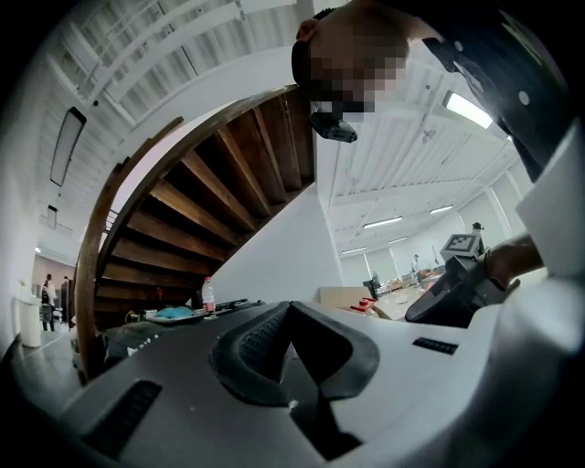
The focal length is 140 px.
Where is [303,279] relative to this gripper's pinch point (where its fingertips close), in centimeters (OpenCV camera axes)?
(16.7, 46.0, 140.4)

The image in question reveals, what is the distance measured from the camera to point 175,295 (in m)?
1.316

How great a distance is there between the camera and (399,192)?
7.562ft

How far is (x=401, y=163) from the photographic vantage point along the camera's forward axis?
1.698 metres

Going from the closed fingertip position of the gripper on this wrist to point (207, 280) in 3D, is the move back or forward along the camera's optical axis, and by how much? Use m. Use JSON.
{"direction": "forward", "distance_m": 0.560}

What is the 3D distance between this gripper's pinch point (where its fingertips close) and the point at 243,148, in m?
1.156

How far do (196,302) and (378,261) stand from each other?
5430mm

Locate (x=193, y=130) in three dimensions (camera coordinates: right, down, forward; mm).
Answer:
(-595, -652, 637)

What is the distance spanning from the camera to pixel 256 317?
79 mm

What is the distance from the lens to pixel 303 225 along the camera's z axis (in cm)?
171.3

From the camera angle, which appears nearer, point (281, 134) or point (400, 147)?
point (281, 134)

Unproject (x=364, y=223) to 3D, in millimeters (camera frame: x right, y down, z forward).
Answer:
(1954, -275, 3286)

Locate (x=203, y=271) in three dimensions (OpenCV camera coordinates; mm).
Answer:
(-1022, 445, 1478)

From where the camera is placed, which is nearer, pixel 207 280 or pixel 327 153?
pixel 207 280

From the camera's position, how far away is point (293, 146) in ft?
3.801

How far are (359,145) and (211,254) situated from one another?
2171mm

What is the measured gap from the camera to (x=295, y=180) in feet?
5.264

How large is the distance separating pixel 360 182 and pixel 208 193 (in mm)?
2246

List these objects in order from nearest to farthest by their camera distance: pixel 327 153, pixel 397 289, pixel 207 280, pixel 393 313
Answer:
pixel 207 280, pixel 327 153, pixel 393 313, pixel 397 289

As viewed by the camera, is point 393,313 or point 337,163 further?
point 393,313

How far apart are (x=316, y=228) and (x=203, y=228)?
1.245 meters

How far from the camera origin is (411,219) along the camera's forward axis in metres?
3.296

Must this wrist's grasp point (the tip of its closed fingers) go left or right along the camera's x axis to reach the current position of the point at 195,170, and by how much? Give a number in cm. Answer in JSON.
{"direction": "left", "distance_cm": 59.2}

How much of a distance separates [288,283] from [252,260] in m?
0.506

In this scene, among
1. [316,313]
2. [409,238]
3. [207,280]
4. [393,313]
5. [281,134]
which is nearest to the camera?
[316,313]

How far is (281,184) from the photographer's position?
147.5 centimetres

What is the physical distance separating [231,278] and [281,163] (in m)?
1.443
